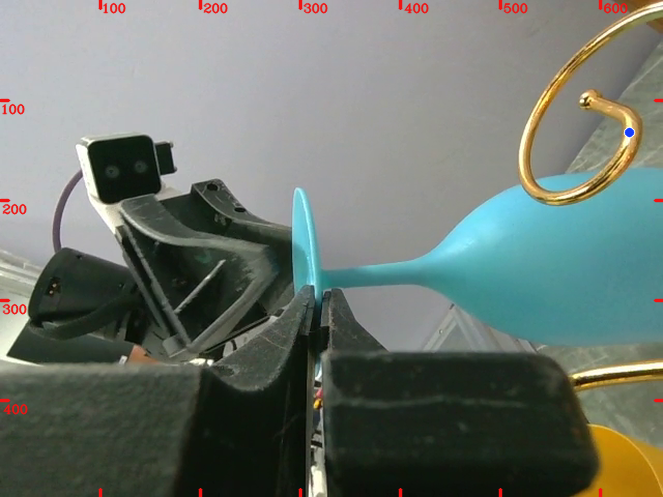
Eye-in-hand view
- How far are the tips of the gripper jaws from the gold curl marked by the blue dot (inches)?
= 3.9
